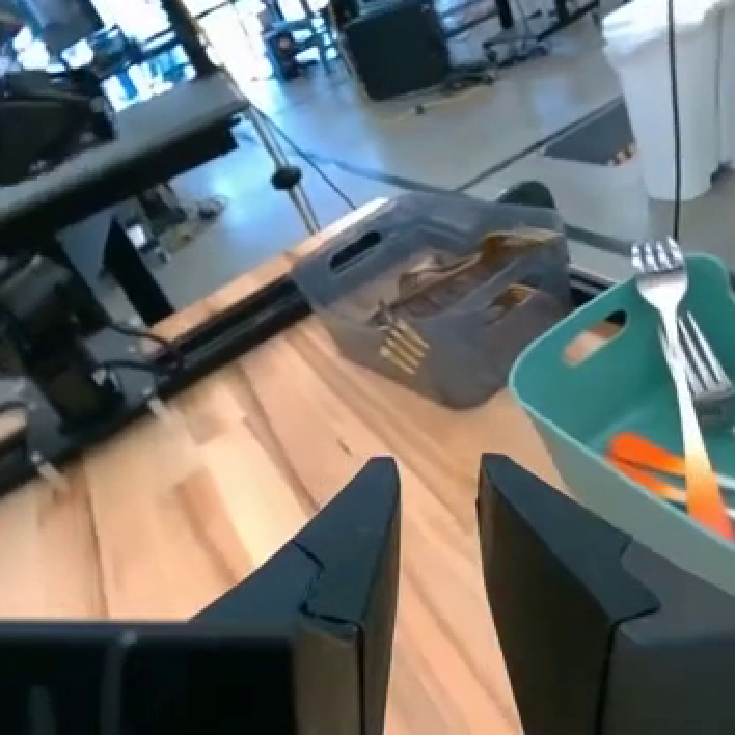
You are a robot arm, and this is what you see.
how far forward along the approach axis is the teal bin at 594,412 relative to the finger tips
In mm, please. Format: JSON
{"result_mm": 251}
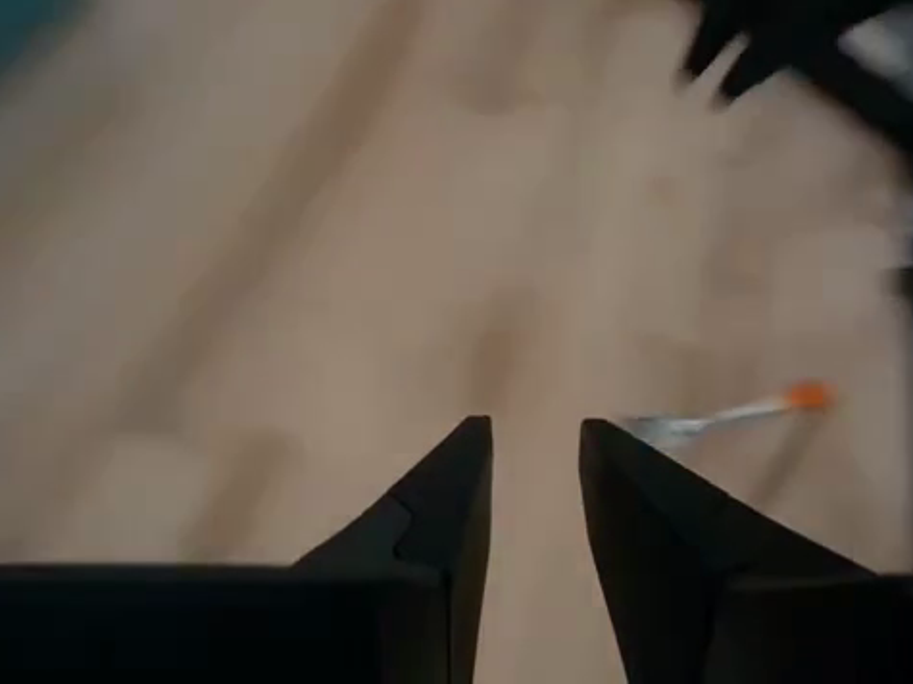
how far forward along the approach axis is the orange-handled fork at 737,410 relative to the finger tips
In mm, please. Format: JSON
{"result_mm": 260}
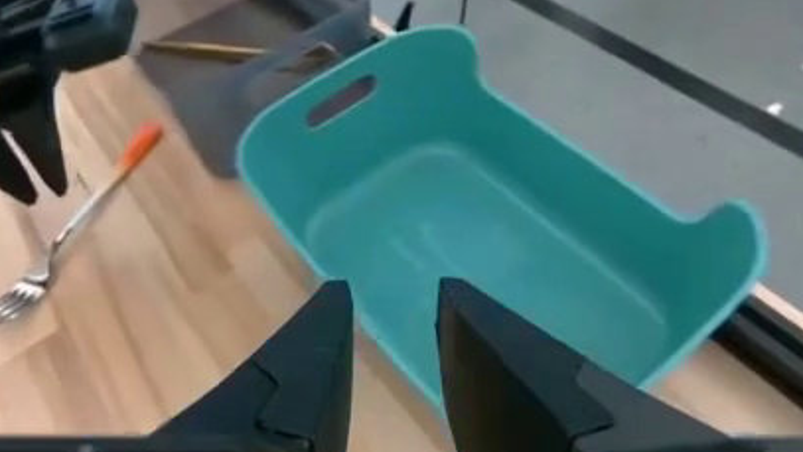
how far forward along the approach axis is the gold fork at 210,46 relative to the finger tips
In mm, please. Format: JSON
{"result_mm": 395}
